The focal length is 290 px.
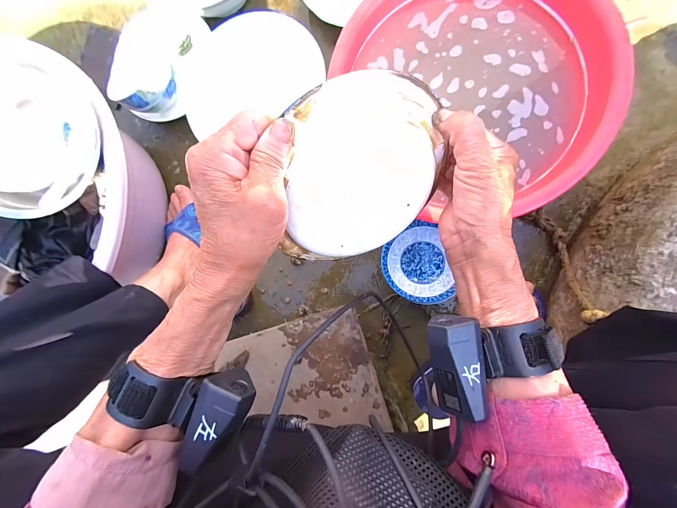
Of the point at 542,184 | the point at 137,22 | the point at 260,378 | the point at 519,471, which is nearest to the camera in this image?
the point at 519,471

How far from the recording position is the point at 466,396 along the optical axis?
0.196m

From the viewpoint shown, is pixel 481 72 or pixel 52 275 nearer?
pixel 52 275

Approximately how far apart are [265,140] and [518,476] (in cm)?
26.8

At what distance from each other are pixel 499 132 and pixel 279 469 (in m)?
0.455

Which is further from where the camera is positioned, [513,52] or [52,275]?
[513,52]

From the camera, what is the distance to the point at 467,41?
0.381 metres

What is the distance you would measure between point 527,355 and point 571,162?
0.278 meters

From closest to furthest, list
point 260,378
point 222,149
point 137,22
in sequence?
point 222,149
point 260,378
point 137,22

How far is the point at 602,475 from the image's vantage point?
179 mm

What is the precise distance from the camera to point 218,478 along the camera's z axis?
0.220m

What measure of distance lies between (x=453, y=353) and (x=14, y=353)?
37.6cm

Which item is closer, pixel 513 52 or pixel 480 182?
pixel 480 182

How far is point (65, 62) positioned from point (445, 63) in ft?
1.610

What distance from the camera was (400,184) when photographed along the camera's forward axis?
23.3cm

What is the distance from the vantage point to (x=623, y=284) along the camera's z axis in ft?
1.018

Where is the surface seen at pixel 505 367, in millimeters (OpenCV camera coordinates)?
(120, 82, 207)

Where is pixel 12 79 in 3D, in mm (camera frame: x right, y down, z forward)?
(-404, -216, 357)

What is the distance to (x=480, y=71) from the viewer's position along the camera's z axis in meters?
0.379

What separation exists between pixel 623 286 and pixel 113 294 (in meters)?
0.586

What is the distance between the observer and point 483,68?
14.92 inches

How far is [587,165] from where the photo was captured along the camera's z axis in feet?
1.102

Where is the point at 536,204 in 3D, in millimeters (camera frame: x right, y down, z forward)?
(237, -59, 346)
